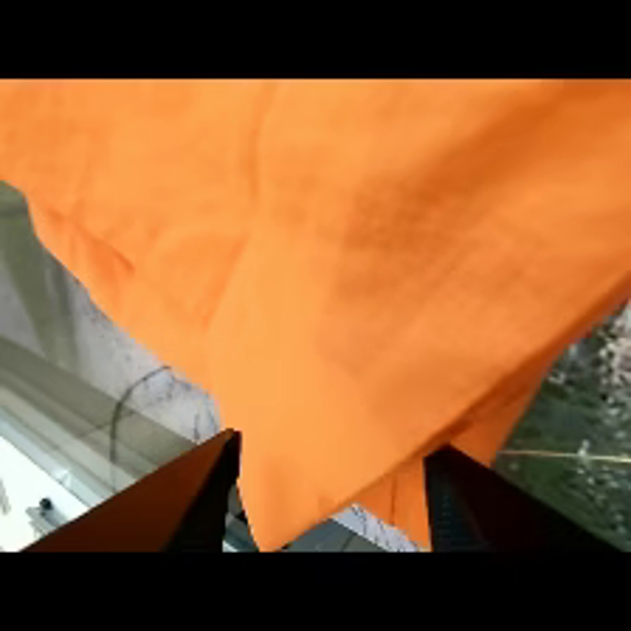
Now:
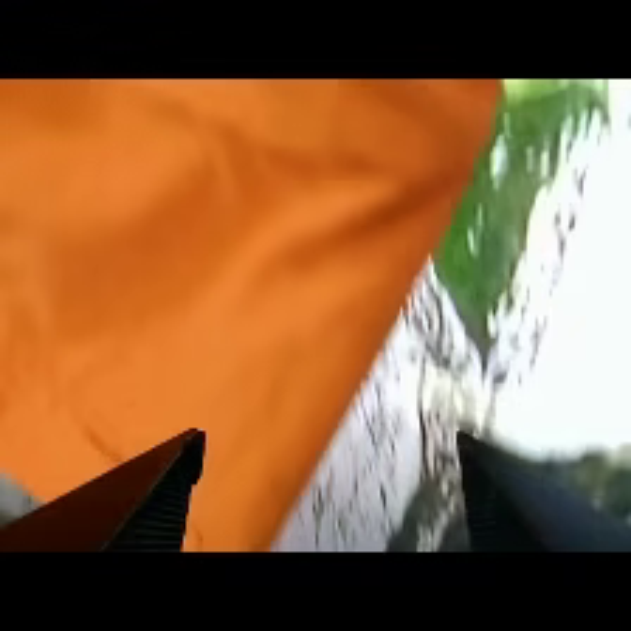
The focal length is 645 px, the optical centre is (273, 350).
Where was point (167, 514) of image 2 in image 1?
on the gripper
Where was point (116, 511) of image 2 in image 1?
on the gripper
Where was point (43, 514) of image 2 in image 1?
on the gripper
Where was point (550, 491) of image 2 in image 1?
on the gripper
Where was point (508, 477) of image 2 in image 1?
on the gripper
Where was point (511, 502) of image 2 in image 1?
on the gripper
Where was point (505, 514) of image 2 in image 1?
on the gripper
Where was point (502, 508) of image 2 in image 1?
on the gripper
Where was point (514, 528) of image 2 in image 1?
on the gripper
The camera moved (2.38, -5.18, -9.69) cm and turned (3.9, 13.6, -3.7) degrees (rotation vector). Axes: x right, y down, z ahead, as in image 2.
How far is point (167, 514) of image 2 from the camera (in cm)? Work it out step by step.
In image 1: it moves with the camera, so can't triangulate
Depth ≈ 14.2 cm
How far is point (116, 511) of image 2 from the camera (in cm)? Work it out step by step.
In image 1: it moves with the camera, so can't triangulate
Depth ≈ 11.7 cm
